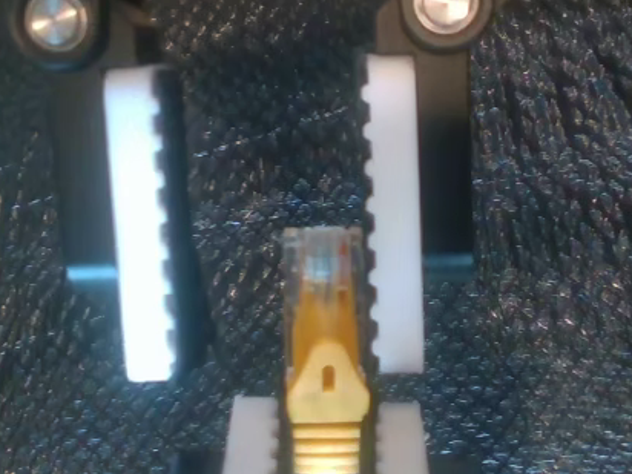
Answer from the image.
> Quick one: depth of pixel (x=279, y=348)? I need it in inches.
It's 18.0 inches away.
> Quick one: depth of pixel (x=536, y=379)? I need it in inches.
It's 17.4 inches away.
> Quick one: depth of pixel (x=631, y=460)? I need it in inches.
It's 16.9 inches away.
